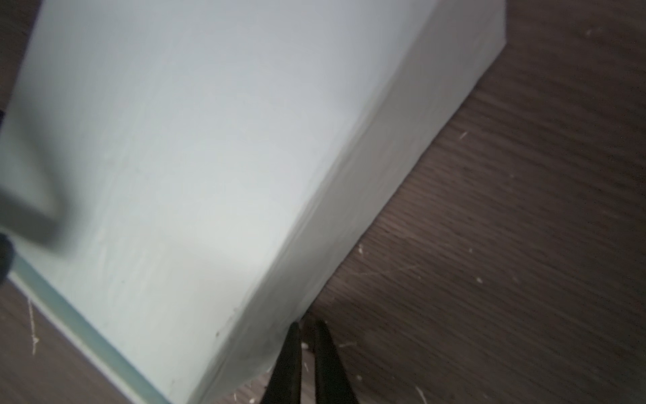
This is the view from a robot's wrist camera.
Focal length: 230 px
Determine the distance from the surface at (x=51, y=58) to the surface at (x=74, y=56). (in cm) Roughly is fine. 1
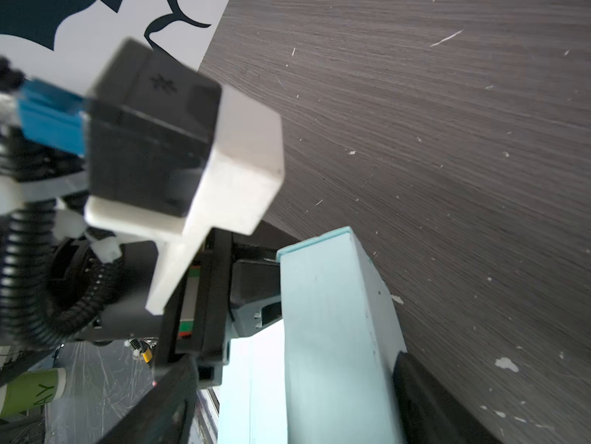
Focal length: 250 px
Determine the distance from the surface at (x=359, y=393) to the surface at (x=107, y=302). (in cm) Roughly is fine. 12
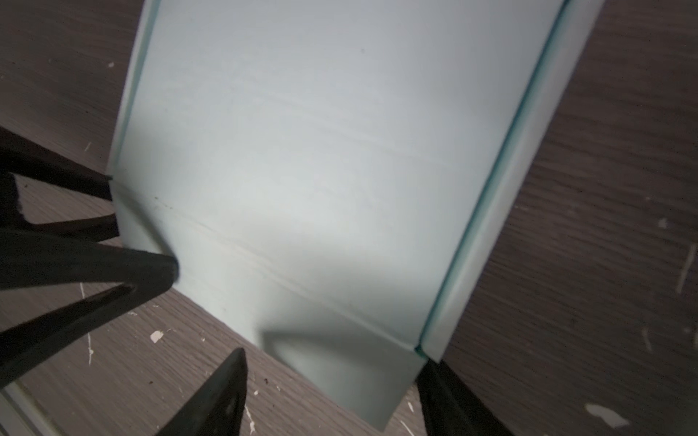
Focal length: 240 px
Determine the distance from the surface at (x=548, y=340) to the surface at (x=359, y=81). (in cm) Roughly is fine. 12
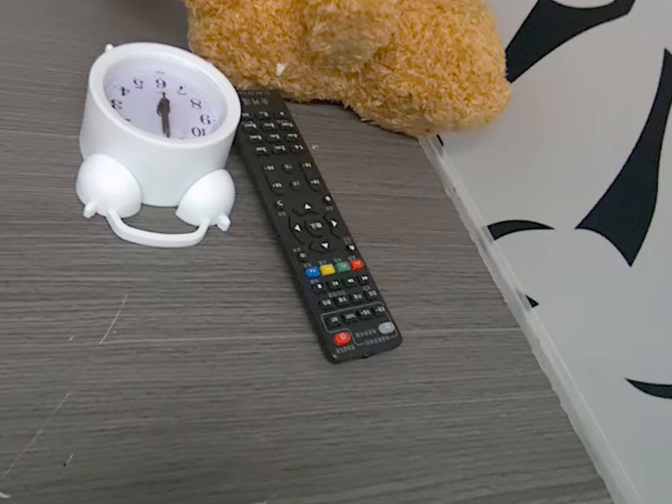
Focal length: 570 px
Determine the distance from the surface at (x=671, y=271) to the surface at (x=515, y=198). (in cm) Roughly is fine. 11
